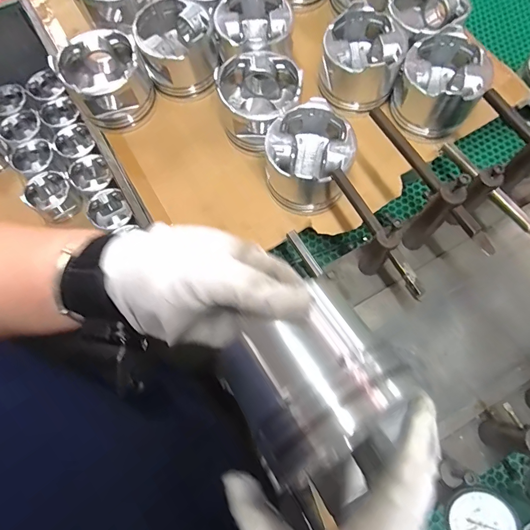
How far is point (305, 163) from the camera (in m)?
0.402
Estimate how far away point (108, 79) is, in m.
0.442
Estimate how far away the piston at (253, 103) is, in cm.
46.3
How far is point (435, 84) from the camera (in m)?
0.428
